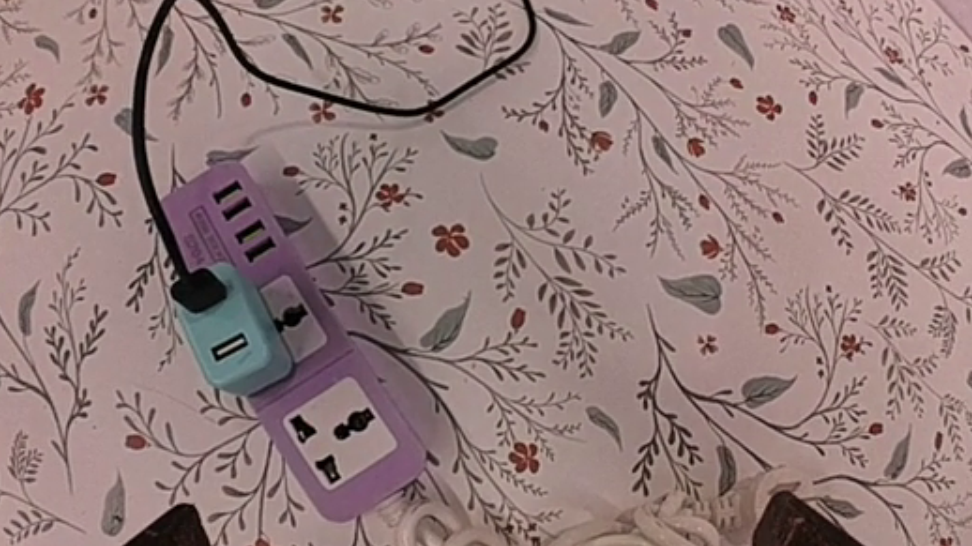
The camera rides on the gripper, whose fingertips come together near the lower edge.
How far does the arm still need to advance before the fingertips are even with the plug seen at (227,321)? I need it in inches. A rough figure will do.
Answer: 4
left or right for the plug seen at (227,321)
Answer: left
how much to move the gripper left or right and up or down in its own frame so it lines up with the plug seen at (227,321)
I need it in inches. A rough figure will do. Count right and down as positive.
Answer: (-3, 1)
